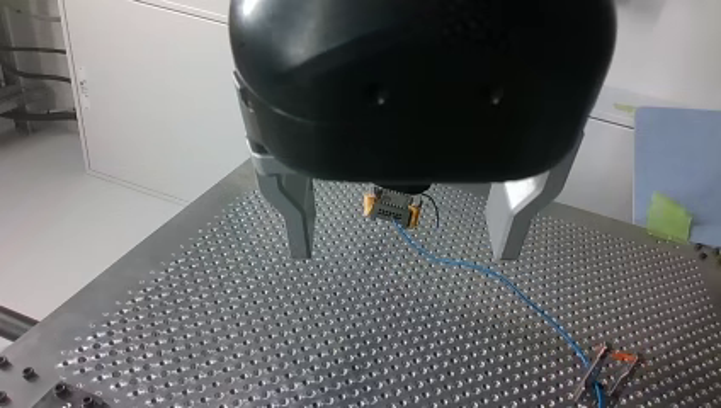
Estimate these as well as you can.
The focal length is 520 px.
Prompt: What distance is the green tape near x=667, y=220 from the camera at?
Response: 94.1 cm

